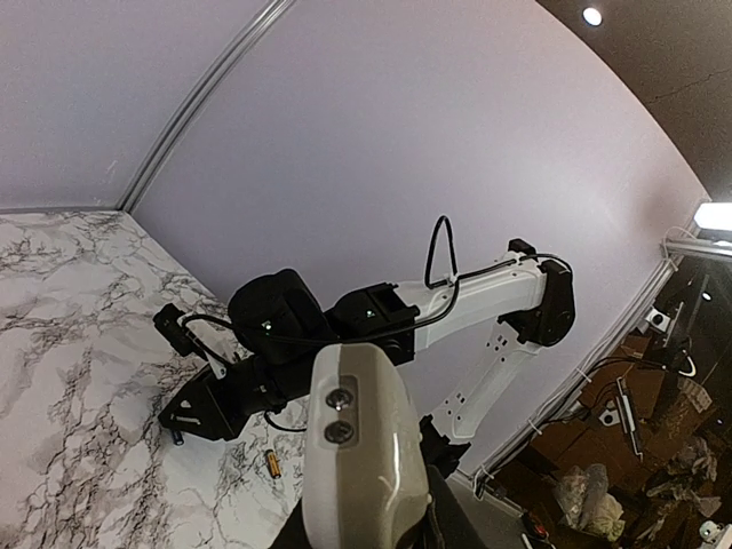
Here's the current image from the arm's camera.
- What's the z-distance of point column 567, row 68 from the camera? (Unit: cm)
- About 66.9 centimetres from the camera.
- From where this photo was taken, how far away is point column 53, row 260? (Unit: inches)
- 16.4 inches from the camera.
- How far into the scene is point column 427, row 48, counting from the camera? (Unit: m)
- Close to 0.678 metres.
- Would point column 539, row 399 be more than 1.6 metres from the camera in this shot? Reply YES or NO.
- NO
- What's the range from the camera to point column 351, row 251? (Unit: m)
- Close to 0.744 metres.
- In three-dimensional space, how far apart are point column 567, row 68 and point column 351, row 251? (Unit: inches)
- It comes to 24.2 inches.
